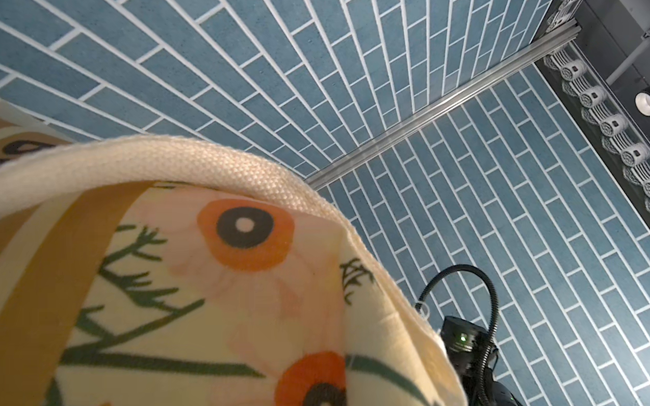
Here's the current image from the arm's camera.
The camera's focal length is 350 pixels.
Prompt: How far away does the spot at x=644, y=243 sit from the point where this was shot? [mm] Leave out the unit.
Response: 684

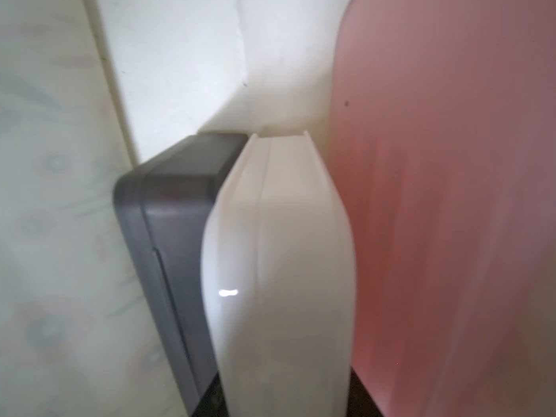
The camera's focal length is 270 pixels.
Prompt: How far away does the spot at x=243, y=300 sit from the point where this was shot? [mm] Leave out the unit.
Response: 60

